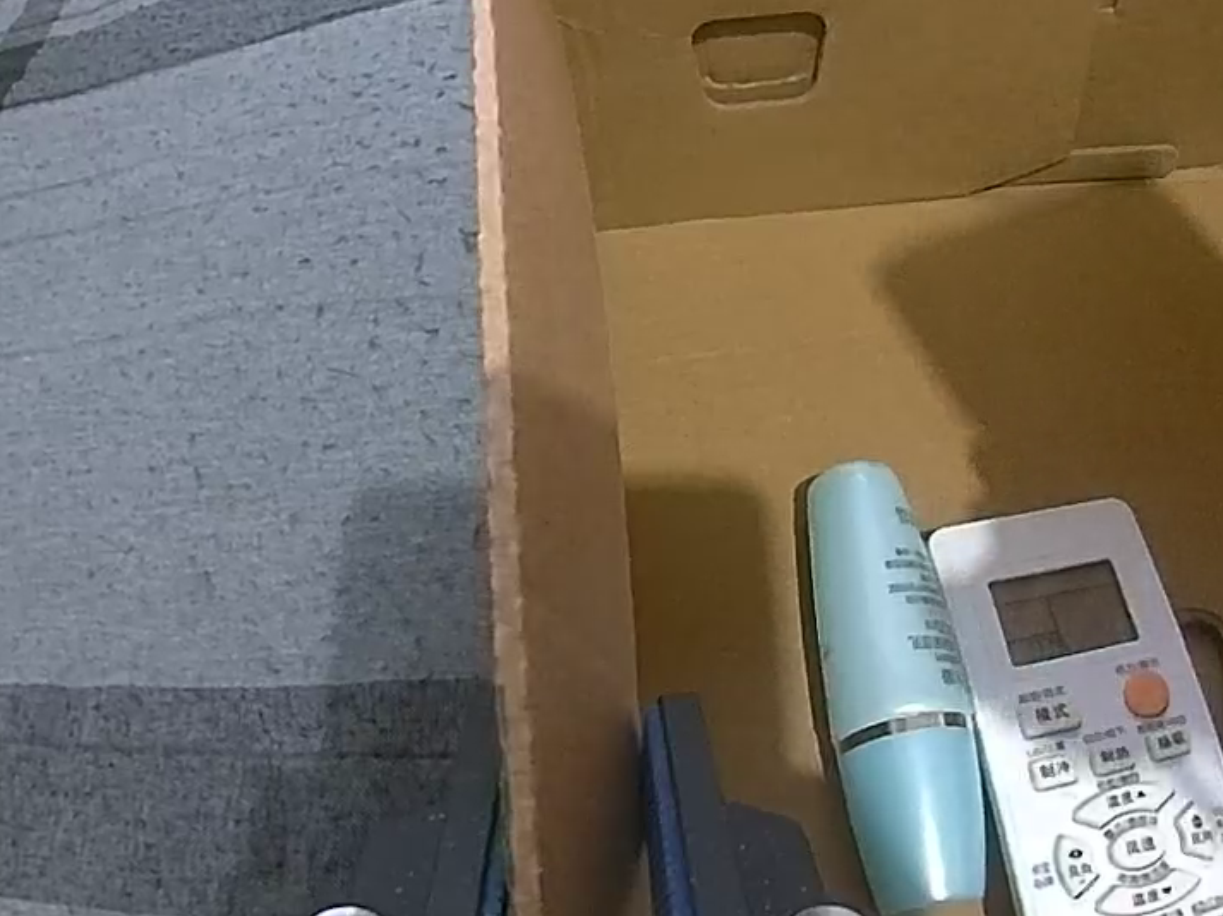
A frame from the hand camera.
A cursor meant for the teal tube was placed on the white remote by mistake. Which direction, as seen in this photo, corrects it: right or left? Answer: left
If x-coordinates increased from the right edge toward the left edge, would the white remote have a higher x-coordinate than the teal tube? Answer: no
